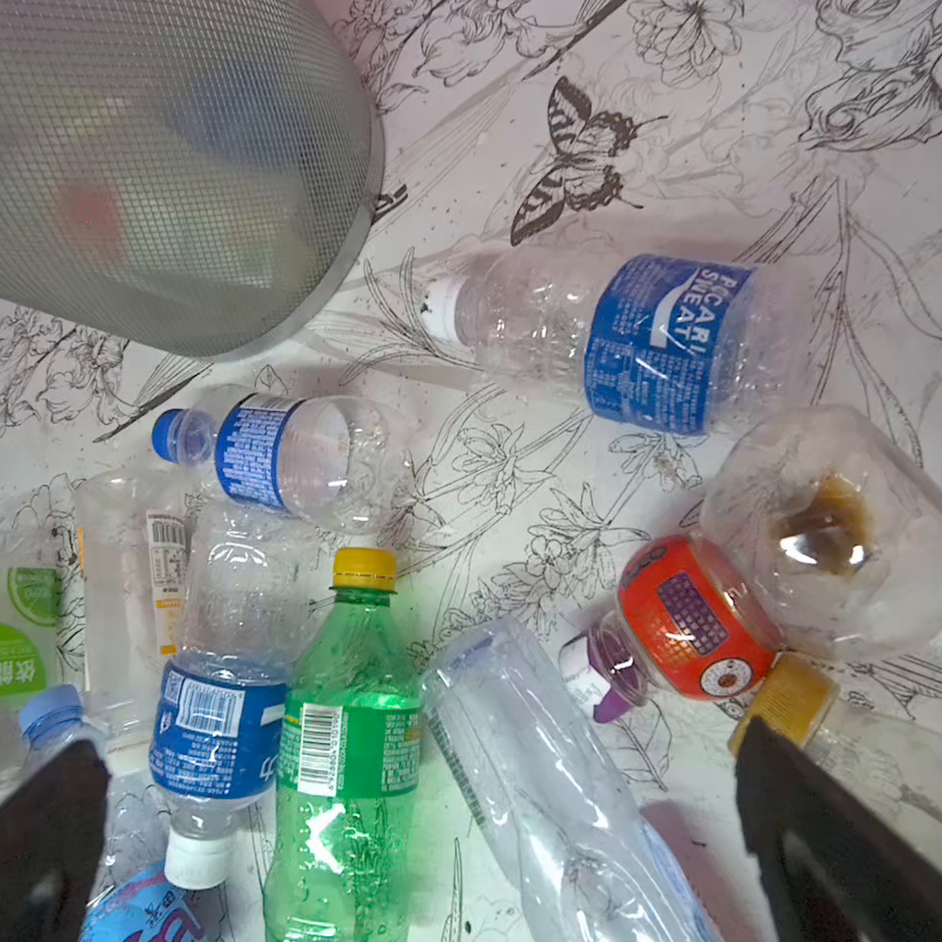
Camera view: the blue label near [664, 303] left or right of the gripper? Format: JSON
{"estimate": "right"}

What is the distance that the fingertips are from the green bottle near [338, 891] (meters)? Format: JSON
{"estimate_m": 0.206}

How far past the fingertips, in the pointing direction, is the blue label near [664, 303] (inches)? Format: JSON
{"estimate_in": 6.7}

